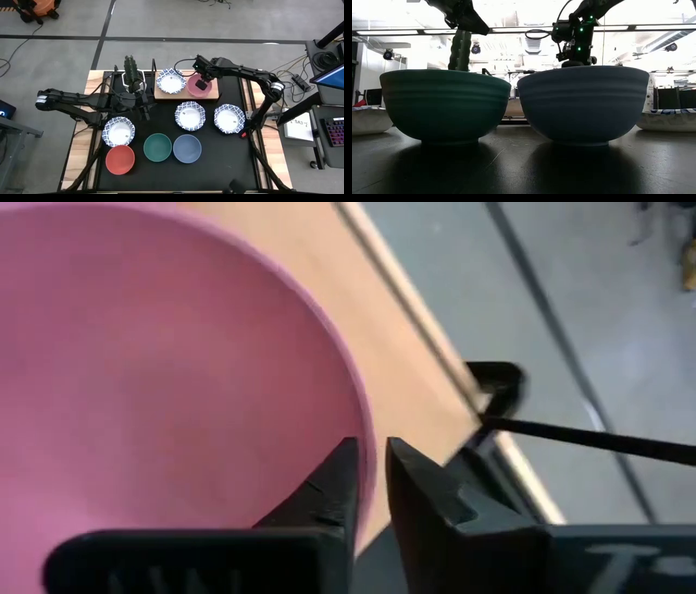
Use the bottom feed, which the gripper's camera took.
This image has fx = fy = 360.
Measured from the fingertips, the black post at (496,380) is 8.3 in away.
